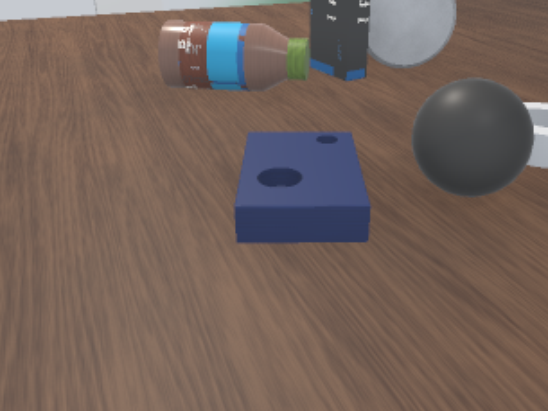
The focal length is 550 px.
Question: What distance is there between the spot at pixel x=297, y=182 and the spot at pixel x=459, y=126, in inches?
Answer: Approx. 3.0 in.

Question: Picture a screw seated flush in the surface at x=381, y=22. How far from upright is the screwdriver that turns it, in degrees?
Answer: Approx. 90°.

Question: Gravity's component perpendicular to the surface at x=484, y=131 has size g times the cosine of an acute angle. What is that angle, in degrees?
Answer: Approx. 62°.

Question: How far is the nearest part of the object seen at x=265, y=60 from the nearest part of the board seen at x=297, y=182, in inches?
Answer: Approx. 4.2 in.

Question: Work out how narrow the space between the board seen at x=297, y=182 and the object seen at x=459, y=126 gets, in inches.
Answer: Approx. 1.1 in.

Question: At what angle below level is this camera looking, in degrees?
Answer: Approx. 29°.

